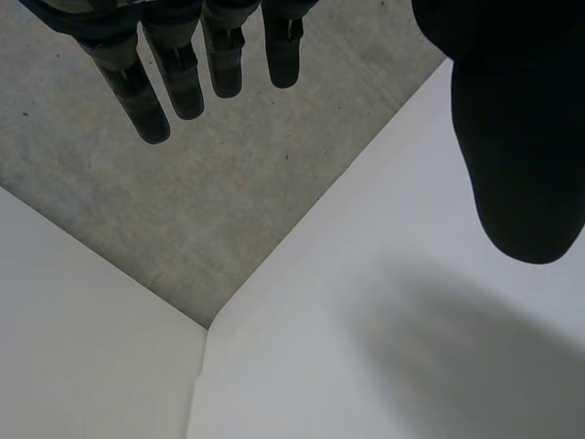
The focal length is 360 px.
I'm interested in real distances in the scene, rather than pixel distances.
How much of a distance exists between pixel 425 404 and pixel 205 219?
526mm

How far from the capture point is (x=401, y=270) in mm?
325

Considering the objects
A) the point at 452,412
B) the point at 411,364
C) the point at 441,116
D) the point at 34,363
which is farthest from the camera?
the point at 441,116

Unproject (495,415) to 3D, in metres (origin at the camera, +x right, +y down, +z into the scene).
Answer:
(0.104, 0.099, 0.183)

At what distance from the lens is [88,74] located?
582mm

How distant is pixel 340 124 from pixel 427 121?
7.19 inches

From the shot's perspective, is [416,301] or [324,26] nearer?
[416,301]

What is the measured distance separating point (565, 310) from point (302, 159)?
519mm

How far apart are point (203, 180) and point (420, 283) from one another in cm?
46.3

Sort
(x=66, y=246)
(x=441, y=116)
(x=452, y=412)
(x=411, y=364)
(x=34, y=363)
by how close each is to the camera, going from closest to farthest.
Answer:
(x=452, y=412)
(x=411, y=364)
(x=34, y=363)
(x=441, y=116)
(x=66, y=246)

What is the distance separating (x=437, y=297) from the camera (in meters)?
0.269

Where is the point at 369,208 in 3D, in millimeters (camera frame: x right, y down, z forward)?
(100, -19, 470)

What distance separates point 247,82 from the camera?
2.037 ft

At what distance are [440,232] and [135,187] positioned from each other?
20.64 inches

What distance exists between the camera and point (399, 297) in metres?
0.301

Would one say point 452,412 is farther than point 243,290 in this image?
No

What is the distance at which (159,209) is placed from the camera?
0.651 m

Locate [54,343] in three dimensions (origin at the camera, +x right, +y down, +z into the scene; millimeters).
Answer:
(-285, 144, 423)

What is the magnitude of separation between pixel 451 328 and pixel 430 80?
20.95 inches

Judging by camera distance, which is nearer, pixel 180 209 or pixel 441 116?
pixel 441 116

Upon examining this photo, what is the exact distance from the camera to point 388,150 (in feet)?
1.851

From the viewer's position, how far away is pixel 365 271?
0.373 meters

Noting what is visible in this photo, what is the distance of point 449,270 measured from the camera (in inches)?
10.97
